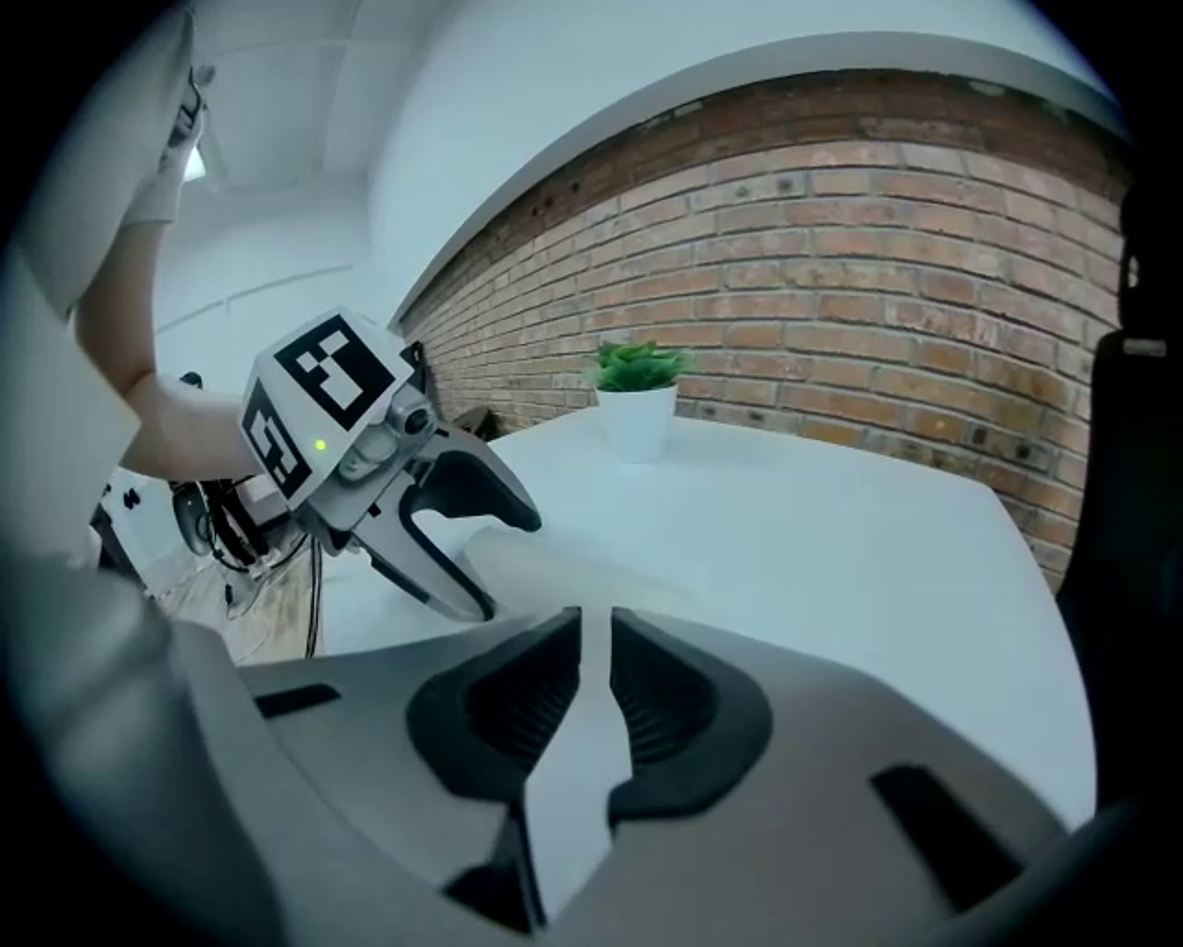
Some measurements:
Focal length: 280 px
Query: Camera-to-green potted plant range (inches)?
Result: 12.9 in
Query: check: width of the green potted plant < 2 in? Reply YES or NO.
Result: NO
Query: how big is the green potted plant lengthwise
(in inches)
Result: 5.6 in
